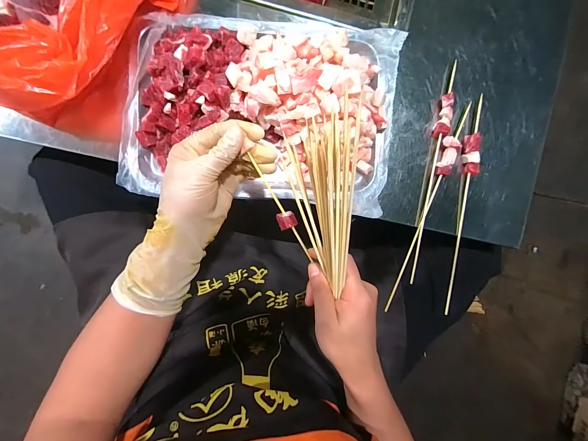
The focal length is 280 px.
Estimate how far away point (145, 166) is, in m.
0.281
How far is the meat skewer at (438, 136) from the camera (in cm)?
36.6
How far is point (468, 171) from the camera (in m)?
0.365
